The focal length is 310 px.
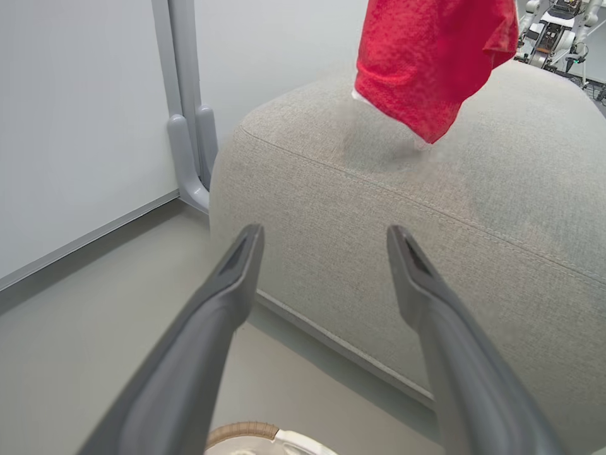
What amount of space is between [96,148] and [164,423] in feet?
1.972

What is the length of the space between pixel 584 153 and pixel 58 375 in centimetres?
78.7

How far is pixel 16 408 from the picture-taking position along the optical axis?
0.409m

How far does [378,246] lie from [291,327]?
1.009 ft

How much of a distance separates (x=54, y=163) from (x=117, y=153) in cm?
10.2

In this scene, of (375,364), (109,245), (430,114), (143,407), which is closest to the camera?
(143,407)

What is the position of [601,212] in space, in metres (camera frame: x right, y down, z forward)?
(0.287, -0.015, 0.269)

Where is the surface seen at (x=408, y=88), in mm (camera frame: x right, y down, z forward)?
(106, -139, 304)

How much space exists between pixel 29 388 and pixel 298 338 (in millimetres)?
411

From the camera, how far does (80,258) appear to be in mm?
630

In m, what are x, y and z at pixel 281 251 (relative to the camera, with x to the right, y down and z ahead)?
(-0.025, 0.031, 0.387)

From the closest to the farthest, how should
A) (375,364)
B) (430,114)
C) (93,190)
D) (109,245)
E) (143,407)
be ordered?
(143,407)
(430,114)
(375,364)
(93,190)
(109,245)

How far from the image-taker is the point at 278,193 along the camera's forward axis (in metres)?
0.362

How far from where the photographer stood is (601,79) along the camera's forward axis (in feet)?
7.468

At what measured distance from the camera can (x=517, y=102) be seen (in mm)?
478

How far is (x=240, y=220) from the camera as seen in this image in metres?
0.409

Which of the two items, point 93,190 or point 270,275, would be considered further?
point 93,190

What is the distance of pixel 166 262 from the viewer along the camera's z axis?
25.63 inches

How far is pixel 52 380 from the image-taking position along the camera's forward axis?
446 millimetres

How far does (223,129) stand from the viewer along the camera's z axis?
74.9cm

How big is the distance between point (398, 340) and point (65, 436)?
45.7 centimetres

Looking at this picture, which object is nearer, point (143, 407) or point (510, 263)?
point (143, 407)

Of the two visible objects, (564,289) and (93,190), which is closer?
(564,289)
